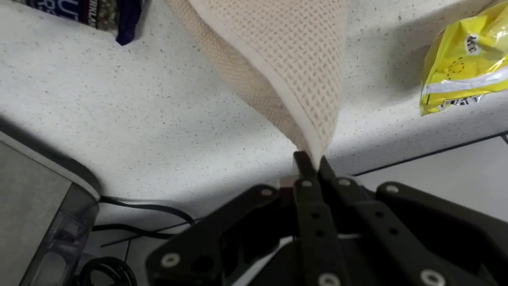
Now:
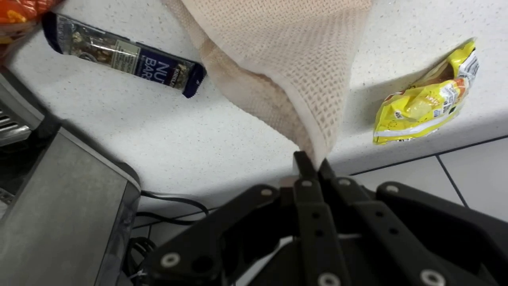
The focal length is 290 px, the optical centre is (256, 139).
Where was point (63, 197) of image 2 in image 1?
out of view
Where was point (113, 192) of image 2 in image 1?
[44, 197]
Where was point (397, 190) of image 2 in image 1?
on the gripper
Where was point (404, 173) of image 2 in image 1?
[456, 162]
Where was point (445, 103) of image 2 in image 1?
out of view
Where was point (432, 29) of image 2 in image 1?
out of view
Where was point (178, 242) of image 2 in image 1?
on the gripper
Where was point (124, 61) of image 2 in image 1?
out of view
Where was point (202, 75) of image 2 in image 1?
[140, 6]
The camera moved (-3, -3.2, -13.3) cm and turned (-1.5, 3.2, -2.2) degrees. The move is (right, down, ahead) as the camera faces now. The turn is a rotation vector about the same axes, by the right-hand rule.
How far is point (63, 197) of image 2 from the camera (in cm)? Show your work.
Match in image 1: out of view, so can't triangulate
Depth by eye: about 34.5 cm
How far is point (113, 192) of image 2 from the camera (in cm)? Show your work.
Match in image 1: (44, 197)
Lens distortion: small
Without the rotation = (44, 197) rotated by (1.5, -3.2, 2.2) degrees = (17, 183)
Shift in x = 17 - 113 = -96 px
Pixels from centre = 17 - 256 = -239 px
Depth = (focal length * move right - pixels from centre * move ahead) / shift = (290 * (-3) - (-239) * (-13.3)) / (-96) = (-870 - 3178.7) / (-96) = -4048.7 / (-96) = 42.2 cm
